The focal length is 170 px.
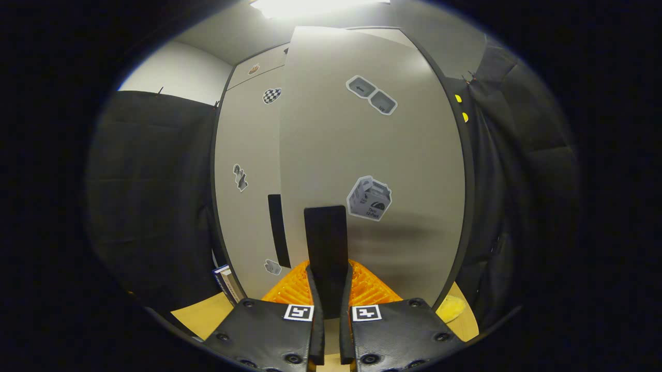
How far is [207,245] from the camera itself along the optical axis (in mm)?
958

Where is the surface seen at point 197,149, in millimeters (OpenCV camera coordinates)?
(-1138, -388, 1018)

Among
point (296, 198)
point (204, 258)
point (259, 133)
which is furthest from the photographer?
point (204, 258)

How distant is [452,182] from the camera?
18.2cm

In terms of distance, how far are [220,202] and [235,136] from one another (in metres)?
0.184

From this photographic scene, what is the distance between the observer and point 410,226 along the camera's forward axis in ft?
0.569

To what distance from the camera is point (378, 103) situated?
17.6 cm

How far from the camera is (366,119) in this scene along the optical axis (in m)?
0.172

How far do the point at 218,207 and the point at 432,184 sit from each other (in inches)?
17.58

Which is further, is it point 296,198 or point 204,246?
point 204,246

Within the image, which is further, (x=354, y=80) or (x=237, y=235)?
(x=237, y=235)

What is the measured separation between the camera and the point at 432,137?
0.597 ft

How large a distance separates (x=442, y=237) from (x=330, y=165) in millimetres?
183

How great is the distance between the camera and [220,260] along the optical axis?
3.269 ft

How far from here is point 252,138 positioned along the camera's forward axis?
0.297 metres

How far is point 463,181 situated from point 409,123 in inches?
4.73

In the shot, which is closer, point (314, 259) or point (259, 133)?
point (314, 259)

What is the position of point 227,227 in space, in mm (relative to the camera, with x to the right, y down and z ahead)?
(-258, 105, 340)

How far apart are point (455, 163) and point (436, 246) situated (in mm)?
132

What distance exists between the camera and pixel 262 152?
11.38 inches

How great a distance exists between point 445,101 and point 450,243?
249 mm

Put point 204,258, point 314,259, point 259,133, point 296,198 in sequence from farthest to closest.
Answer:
point 204,258
point 259,133
point 296,198
point 314,259

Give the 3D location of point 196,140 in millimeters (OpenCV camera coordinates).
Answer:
(-1175, -488, 1013)
